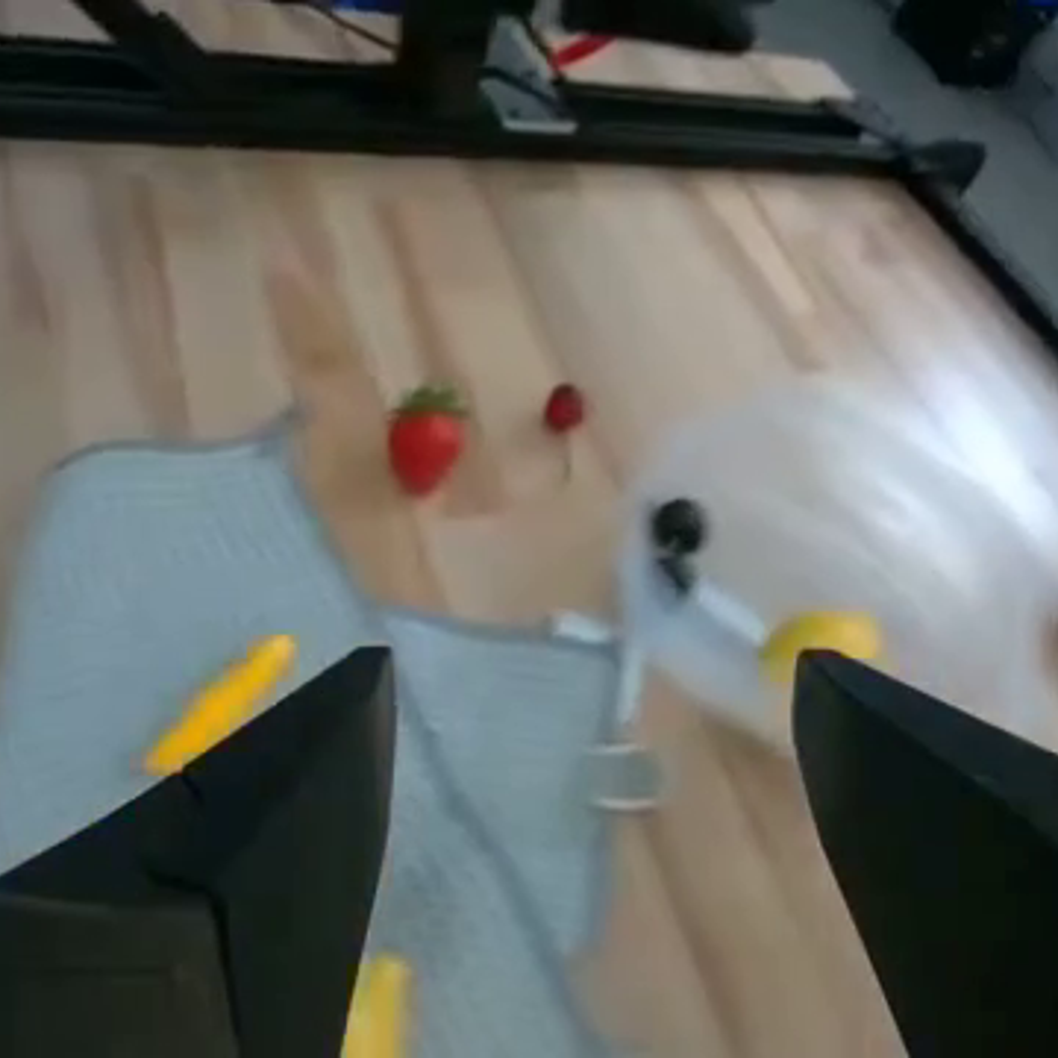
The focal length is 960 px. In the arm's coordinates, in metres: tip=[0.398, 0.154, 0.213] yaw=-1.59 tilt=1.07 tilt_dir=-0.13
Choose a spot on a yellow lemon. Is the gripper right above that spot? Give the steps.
Yellow lemon: at (844, 627)
Where the gripper would land: below the picture
Error right in the picture ≈ 0.149 m
Error up in the picture ≈ 0.153 m
Picture right, in the arm's axes = (cos(yaw), sin(yaw)) = (cos(-1.59), sin(-1.59)) = (-0.019, -1.000)
Picture up, in the arm's axes = (-sin(yaw), cos(yaw)) = (1.000, -0.019)
Move = error right × picture right + error up × picture up = 0.149 × (-0.019, -1.000) + 0.153 × (1.000, -0.019) = (0.150, -0.152) m
New position = tip + move = (0.398, 0.154) + (0.150, -0.152) = (0.548, 0.002) m
Distance to move = √(0.150² + (-0.152)²) = 0.214 m
Lined up (within 0.02 m)? 0.214 ≥ 0.02, so no
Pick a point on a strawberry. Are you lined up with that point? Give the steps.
Strawberry: at (427, 421)
Where the gripper would land: below the picture
Error right in the picture ≈ -0.018 m
Error up in the picture ≈ 0.240 m
Picture right, in the arm's axes = (cos(yaw), sin(yaw)) = (cos(-1.59), sin(-1.59)) = (-0.019, -1.000)
Picture up, in the arm's axes = (-sin(yaw), cos(yaw)) = (1.000, -0.019)
Move = error right × picture right + error up × picture up = -0.018 × (-0.019, -1.000) + 0.240 × (1.000, -0.019) = (0.240, 0.013) m
New position = tip + move = (0.398, 0.154) + (0.240, 0.013) = (0.638, 0.167) m
Distance to move = √(0.240² + 0.013²) = 0.240 m
Lined up (within 0.02 m)? 0.240 ≥ 0.02, so no
